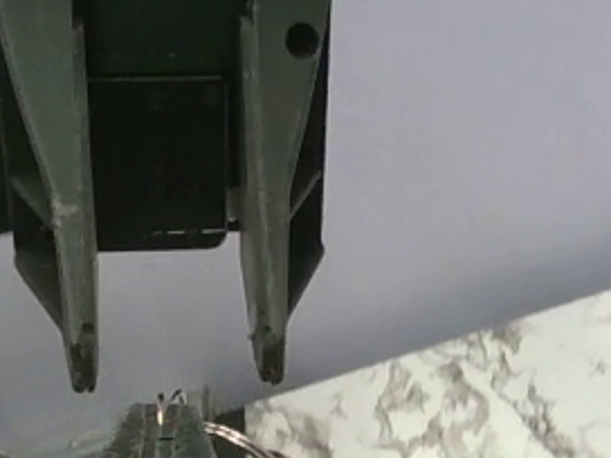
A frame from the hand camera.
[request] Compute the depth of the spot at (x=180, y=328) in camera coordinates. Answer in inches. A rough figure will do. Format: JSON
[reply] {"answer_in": 31}
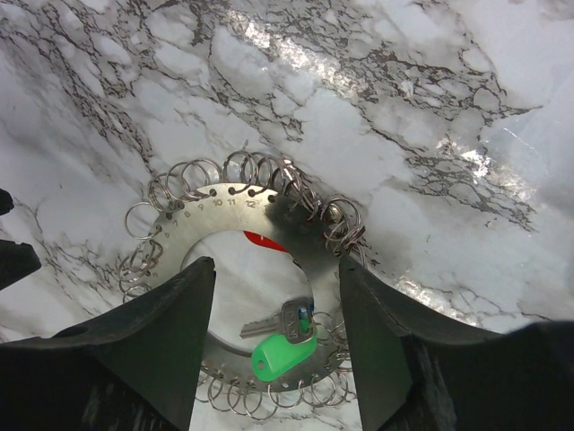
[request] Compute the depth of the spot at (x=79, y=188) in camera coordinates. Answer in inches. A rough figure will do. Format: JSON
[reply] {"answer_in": 9}
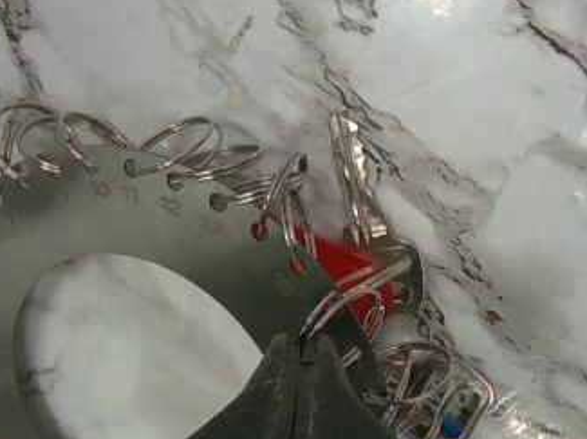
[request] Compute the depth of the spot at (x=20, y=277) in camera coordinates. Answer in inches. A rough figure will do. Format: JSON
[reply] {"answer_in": 8}
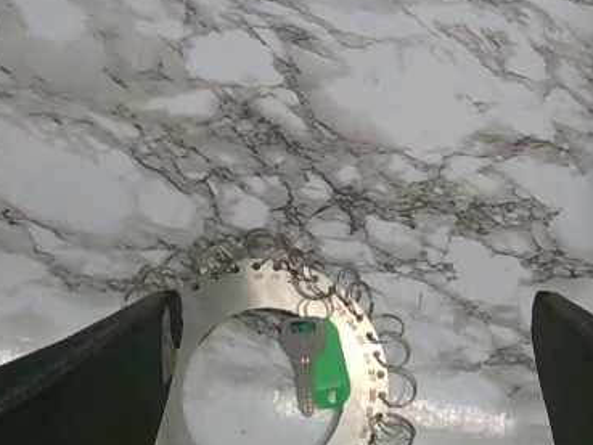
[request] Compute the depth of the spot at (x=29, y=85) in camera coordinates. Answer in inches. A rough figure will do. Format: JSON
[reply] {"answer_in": 14}
